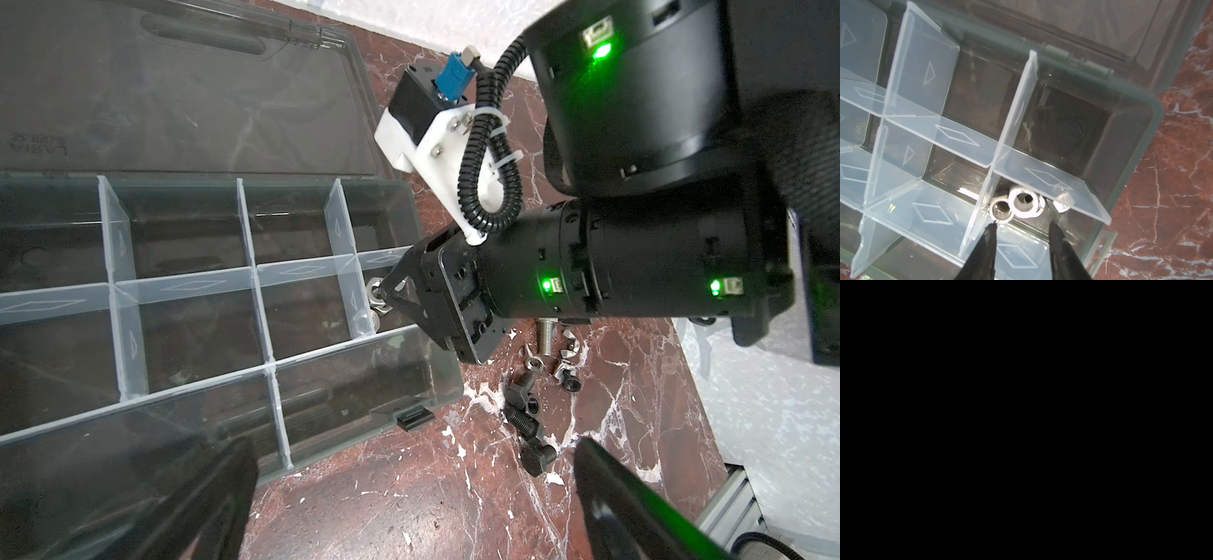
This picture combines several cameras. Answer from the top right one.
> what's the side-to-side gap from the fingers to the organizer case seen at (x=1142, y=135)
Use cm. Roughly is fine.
Right: 7 centimetres
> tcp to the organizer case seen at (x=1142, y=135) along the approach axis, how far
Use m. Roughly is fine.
Around 0.02 metres
